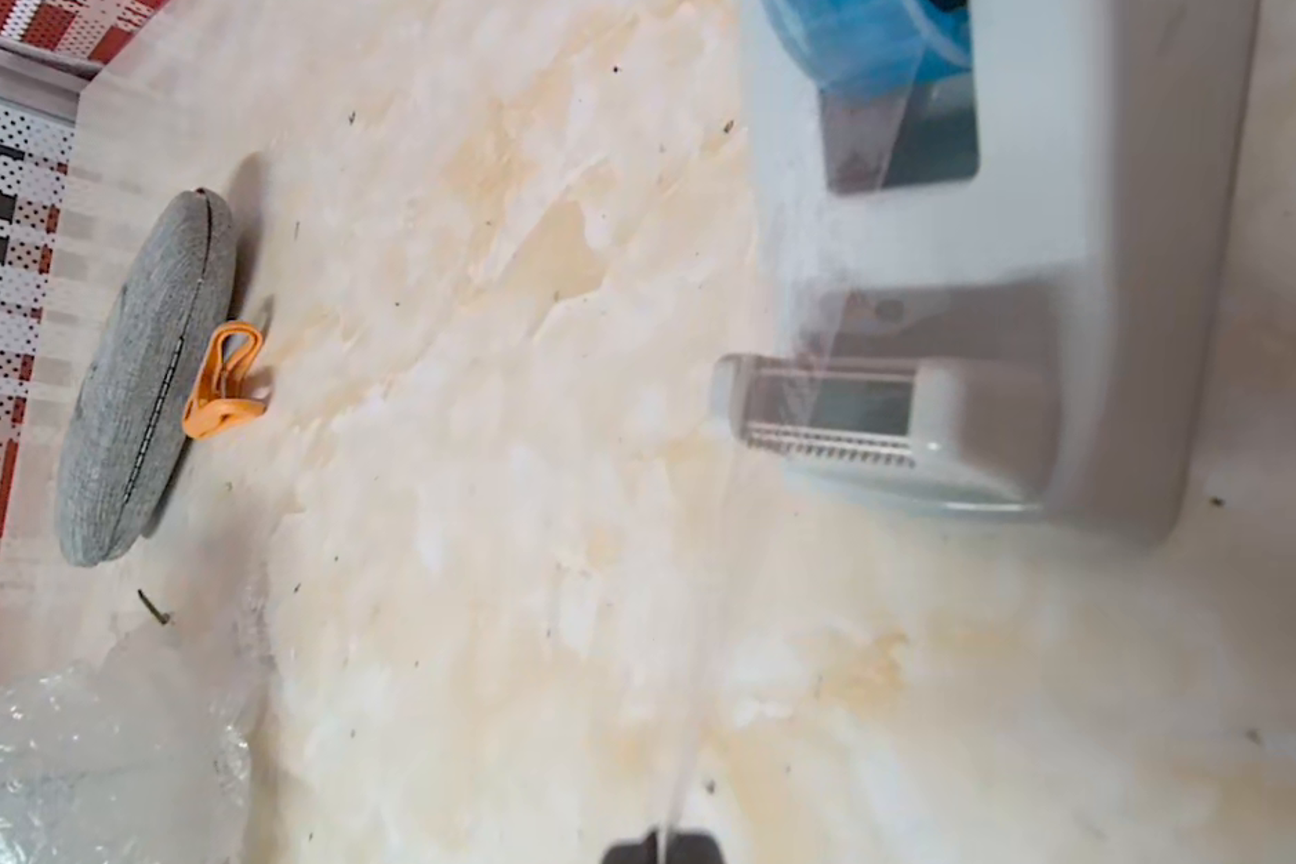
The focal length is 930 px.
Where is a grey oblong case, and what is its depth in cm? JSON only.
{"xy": [151, 384], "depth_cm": 36.7}
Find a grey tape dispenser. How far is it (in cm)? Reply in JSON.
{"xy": [1039, 83], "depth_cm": 10.6}
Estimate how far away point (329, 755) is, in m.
0.271
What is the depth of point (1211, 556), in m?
0.119
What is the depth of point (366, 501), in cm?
27.9
